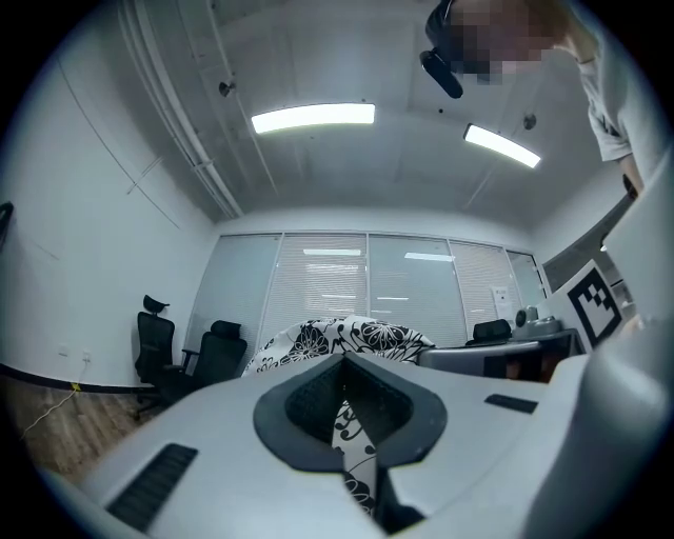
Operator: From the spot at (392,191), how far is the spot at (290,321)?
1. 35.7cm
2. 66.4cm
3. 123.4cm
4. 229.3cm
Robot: 4
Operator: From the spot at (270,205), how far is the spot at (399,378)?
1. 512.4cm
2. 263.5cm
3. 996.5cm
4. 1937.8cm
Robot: 2
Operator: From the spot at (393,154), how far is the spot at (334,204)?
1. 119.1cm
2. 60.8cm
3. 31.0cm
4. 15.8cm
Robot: 1
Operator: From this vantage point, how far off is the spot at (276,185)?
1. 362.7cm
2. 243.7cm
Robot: 2
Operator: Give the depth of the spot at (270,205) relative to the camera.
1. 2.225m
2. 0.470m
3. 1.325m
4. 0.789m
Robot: 1
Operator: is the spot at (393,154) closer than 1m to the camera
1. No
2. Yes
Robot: 1
